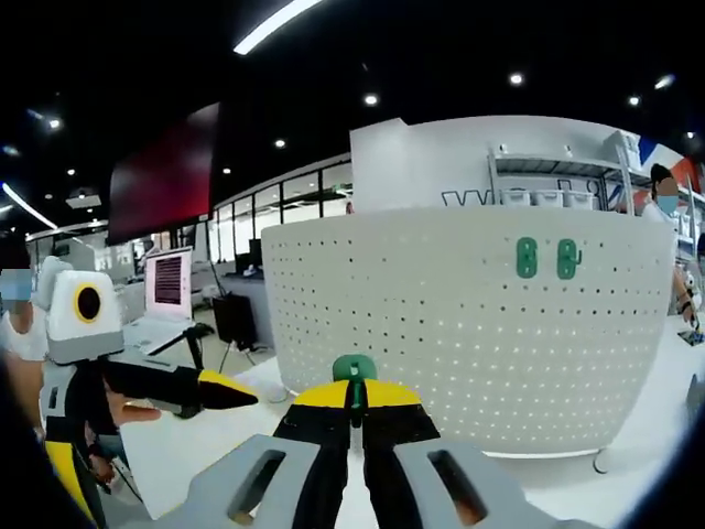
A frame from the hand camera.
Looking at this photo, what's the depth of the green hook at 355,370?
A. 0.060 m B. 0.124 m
B

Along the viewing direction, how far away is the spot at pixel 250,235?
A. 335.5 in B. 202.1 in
B

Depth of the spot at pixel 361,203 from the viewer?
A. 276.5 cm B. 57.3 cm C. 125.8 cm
A

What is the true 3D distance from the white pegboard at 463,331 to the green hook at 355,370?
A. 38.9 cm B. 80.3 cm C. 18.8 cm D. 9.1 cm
C

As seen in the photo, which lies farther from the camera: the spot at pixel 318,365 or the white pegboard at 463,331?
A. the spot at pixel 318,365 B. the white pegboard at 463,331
A

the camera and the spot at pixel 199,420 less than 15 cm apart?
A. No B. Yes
A

